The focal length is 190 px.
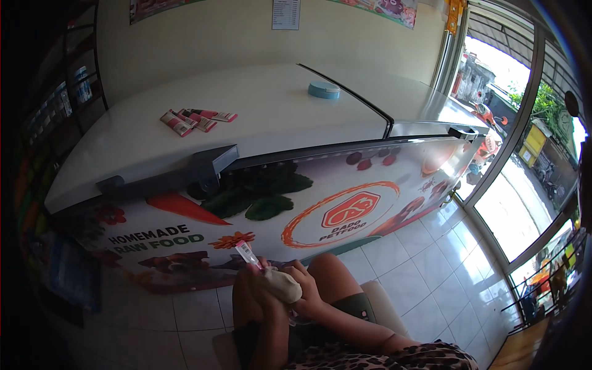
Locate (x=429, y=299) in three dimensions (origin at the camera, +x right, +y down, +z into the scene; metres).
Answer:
(0.771, 0.700, 0.816)

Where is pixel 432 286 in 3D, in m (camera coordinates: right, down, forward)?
(0.850, 0.662, 0.901)

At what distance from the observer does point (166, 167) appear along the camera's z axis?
0.279 metres

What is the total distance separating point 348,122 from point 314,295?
39.6 cm

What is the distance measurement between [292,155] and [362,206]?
39.2 cm

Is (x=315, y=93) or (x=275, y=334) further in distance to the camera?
(x=315, y=93)

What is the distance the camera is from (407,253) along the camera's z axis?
3.573ft

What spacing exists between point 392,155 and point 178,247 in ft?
2.338

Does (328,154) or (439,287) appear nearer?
(328,154)

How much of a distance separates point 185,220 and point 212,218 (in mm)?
73

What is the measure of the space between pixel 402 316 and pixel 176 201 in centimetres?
114.4

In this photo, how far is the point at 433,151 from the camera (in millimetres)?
616

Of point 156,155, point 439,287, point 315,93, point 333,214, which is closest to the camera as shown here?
point 156,155

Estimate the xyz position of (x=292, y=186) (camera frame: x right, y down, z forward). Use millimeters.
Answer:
(-28, 2, 459)

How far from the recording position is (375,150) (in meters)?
0.475

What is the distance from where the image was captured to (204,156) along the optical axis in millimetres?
307

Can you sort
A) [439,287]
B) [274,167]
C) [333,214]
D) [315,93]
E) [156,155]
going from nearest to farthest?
1. [156,155]
2. [274,167]
3. [315,93]
4. [333,214]
5. [439,287]

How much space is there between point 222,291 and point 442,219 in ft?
6.555

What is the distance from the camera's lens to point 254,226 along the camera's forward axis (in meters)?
0.528

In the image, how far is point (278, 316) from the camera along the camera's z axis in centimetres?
27.8

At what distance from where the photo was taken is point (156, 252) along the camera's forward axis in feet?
1.458

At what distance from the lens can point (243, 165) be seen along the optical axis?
14.05 inches
